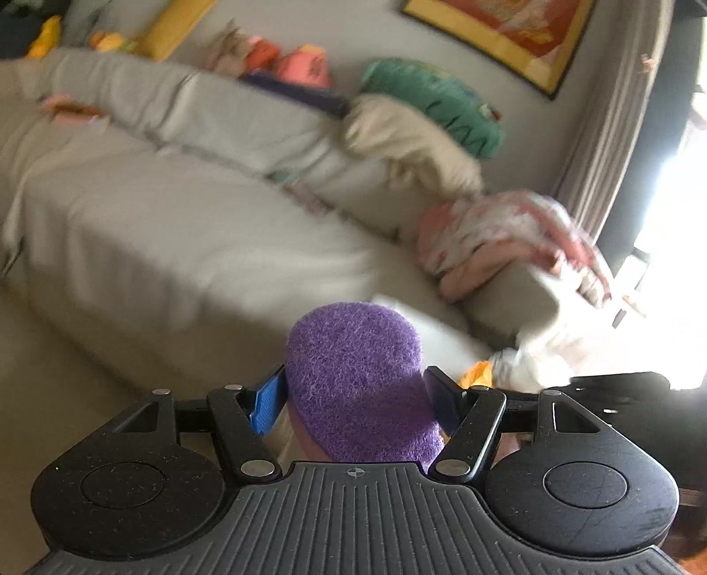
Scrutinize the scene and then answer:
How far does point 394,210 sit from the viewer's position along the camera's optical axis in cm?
99.9

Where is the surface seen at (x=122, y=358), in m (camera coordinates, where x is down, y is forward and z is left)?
(0.140, 0.570, 0.491)

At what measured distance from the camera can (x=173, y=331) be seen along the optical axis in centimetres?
51.2

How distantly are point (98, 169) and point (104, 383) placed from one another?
51.7 centimetres

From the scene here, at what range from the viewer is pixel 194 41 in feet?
3.009

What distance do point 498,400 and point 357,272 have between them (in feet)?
1.987

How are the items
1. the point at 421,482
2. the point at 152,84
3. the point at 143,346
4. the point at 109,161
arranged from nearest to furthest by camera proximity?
the point at 421,482, the point at 143,346, the point at 109,161, the point at 152,84

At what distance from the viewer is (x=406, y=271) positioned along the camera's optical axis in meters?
0.826

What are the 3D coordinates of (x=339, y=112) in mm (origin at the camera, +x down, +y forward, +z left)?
(-549, 910, 45)

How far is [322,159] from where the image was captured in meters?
0.958

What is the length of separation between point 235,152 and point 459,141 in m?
0.708

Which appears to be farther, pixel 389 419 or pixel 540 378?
pixel 540 378

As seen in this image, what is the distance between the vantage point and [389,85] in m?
0.861

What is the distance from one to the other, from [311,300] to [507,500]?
0.503 meters

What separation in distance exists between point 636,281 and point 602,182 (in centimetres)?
217.0

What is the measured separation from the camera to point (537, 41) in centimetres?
88.0

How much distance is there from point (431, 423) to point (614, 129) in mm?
1147

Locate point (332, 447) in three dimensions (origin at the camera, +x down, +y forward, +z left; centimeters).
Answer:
(5.6, 11.0, 0.8)

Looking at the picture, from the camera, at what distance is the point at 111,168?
60.4cm

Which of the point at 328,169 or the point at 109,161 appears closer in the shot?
the point at 109,161

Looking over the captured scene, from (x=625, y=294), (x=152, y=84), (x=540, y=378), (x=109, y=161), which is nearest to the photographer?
(x=540, y=378)

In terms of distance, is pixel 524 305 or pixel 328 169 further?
pixel 328 169

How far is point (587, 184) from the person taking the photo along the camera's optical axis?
2.625ft
